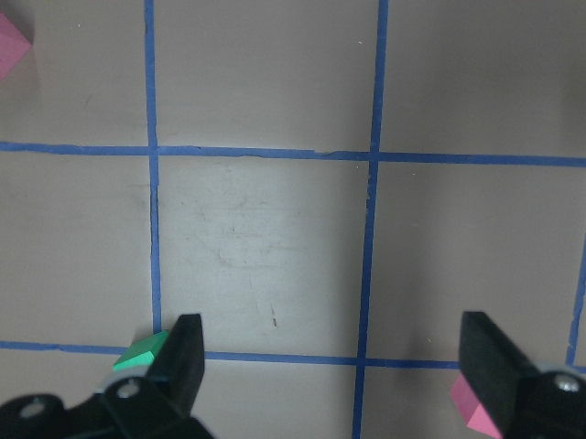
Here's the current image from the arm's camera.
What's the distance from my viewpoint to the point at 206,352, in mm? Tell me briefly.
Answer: The camera is 491 mm from the point at 206,352.
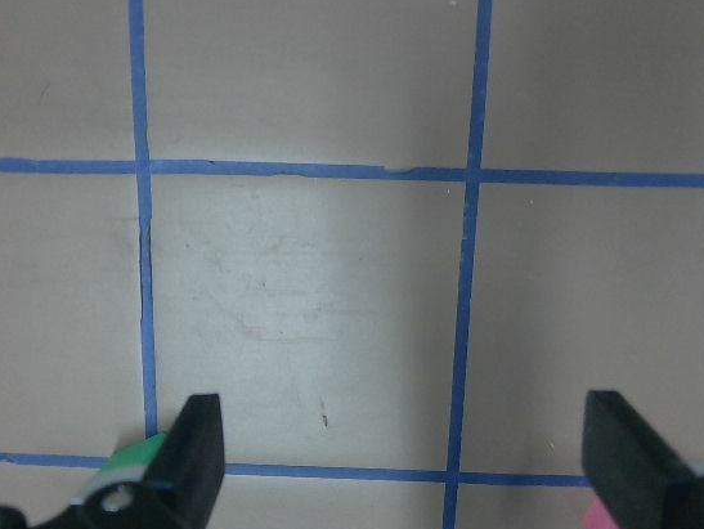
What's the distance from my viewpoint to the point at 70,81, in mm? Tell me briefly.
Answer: The camera is 428 mm from the point at 70,81.
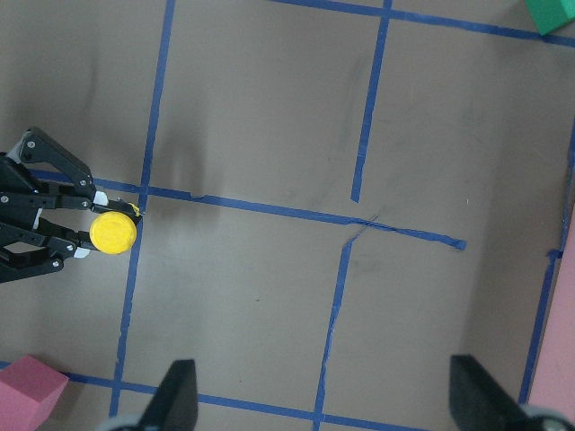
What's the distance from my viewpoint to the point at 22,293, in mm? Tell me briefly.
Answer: The camera is 501 mm from the point at 22,293.
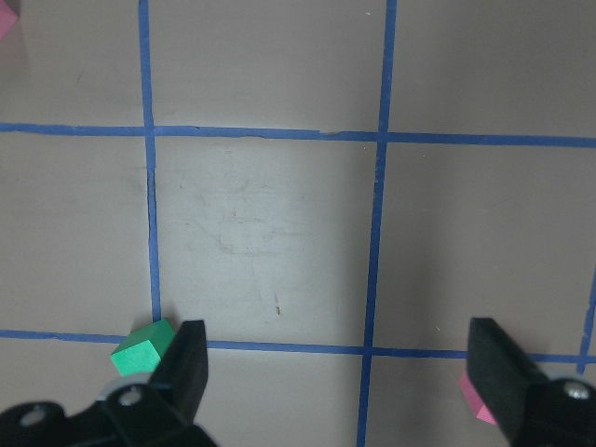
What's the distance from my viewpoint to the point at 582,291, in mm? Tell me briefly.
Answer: The camera is 459 mm from the point at 582,291.
